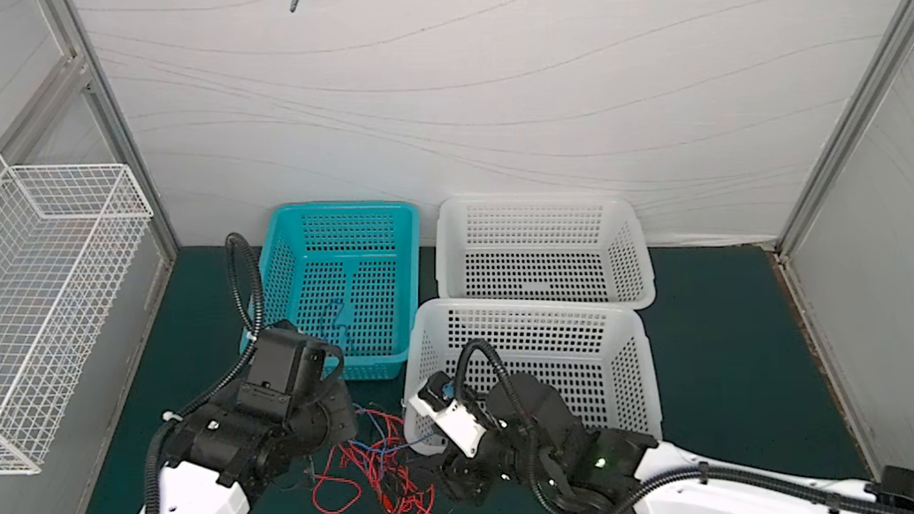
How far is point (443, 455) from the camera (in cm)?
69.8
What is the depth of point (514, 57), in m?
0.94
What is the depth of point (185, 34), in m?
0.93
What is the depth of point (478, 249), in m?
1.23
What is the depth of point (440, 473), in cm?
69.3
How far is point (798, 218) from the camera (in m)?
1.21
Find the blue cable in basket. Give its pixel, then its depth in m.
(356, 317), 1.134 m
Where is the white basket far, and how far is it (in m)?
(582, 250), 1.233 m
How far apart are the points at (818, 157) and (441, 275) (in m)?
0.69
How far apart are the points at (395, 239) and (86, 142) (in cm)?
51.7
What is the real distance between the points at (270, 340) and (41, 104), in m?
0.56
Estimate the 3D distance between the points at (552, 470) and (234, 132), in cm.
79.1
